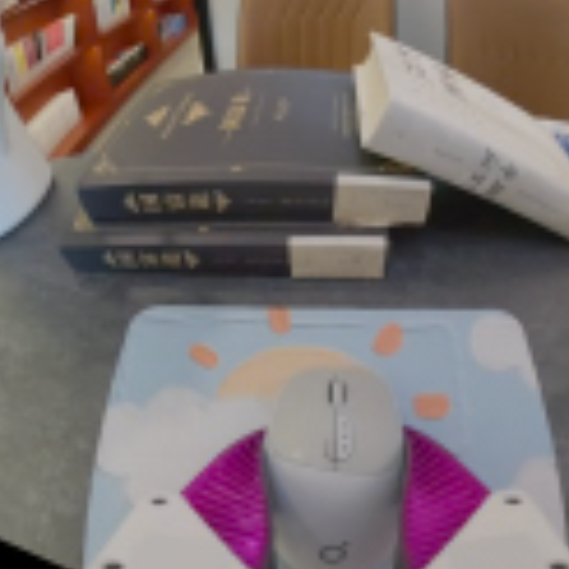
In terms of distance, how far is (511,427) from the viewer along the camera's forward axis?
18.7 centimetres

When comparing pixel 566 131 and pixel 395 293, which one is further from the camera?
pixel 566 131

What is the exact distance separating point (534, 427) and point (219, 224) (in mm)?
229

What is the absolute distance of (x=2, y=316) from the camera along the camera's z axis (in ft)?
0.884

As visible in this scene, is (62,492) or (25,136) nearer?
(62,492)

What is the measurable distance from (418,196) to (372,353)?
0.099 m

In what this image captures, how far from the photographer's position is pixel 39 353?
0.246 meters

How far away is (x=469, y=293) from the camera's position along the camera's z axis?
0.819 feet

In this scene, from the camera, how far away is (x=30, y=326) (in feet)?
0.859

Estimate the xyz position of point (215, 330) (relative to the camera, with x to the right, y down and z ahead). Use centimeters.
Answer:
(-4.3, 2.8, 24.6)

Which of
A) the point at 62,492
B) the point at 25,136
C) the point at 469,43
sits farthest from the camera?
the point at 469,43

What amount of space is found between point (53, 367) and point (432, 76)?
34.5 centimetres

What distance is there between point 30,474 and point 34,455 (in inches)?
0.53

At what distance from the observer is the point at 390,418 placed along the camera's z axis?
132 millimetres

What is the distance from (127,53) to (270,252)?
290.3cm

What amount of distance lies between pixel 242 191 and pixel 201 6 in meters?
1.147

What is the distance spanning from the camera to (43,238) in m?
0.323

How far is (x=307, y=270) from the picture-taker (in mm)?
262

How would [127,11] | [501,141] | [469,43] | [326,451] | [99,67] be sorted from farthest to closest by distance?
[127,11]
[99,67]
[469,43]
[501,141]
[326,451]

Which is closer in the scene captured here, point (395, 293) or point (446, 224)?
point (395, 293)

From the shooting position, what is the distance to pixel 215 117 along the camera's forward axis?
0.285 meters

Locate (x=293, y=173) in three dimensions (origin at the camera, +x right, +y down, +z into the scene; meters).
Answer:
(0.005, -0.067, 0.237)

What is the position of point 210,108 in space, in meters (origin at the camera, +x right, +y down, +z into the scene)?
(-0.061, -0.137, 0.295)
